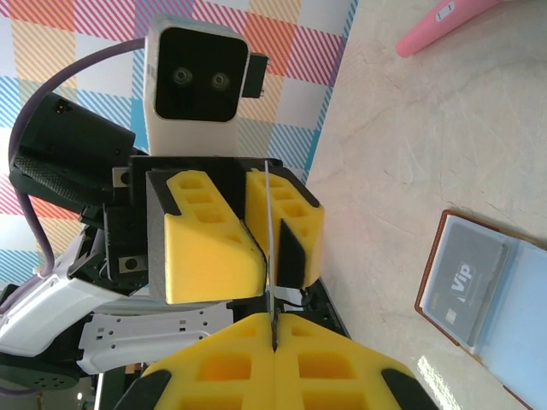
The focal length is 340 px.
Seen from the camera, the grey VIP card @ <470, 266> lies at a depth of 27 cm.
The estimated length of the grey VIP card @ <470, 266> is 9 cm.
